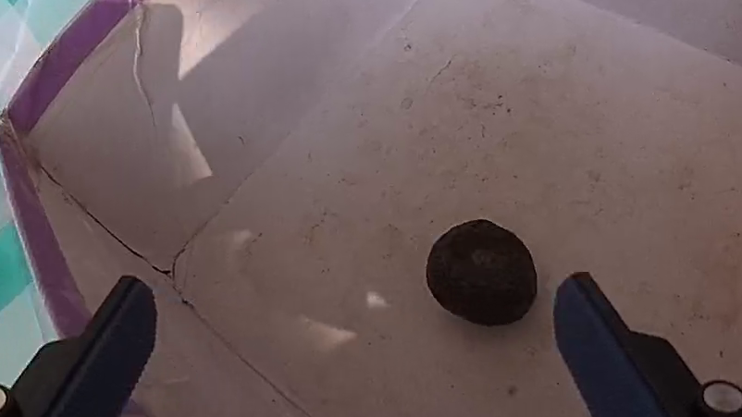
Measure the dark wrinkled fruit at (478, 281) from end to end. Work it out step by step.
Actual size ≈ 3.5 cm
Edge pixels: (460, 317), (505, 229)
Size in pixels = sqrt((505 - 460)^2 + (317 - 229)^2) = 99 px
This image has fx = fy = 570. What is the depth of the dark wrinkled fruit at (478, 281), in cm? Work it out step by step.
Distance = focal length * actual size / size in pixels = 570 * 3.5 / 99 = 20.2 cm
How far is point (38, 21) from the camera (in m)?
0.37
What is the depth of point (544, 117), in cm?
24.5
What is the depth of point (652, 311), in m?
0.18
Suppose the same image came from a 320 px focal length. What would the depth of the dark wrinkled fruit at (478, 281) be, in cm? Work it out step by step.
Distance = focal length * actual size / size in pixels = 320 * 3.5 / 99 = 11.3 cm
